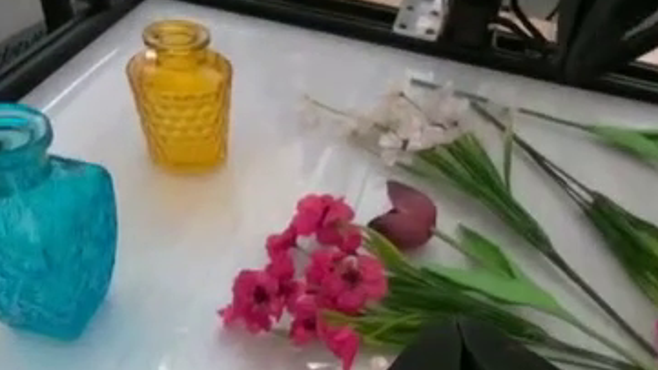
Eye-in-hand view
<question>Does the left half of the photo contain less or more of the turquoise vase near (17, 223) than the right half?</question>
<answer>more</answer>
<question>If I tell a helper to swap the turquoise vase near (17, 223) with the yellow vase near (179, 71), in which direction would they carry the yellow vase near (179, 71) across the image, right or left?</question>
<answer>left</answer>
